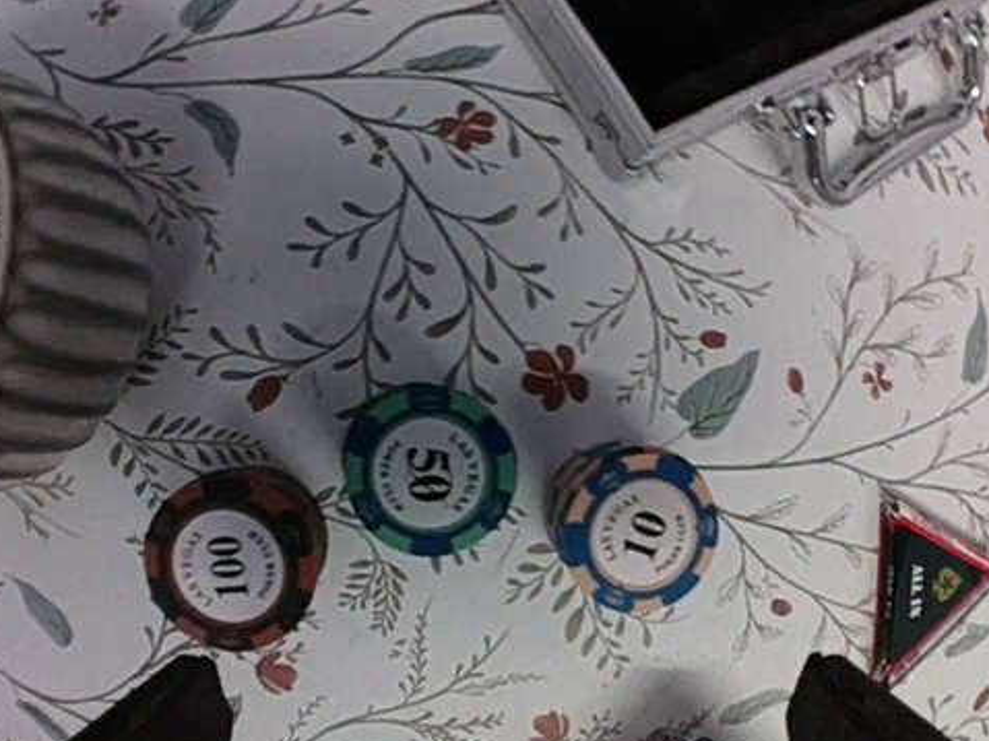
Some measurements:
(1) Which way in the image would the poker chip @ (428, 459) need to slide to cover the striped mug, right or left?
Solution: left
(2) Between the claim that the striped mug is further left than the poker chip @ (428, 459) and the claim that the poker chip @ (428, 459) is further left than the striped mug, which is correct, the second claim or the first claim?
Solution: the first claim
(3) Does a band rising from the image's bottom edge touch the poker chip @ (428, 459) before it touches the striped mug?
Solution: yes
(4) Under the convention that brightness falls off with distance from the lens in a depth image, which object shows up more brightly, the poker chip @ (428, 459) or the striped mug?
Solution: the striped mug
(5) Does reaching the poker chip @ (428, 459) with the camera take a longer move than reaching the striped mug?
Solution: yes
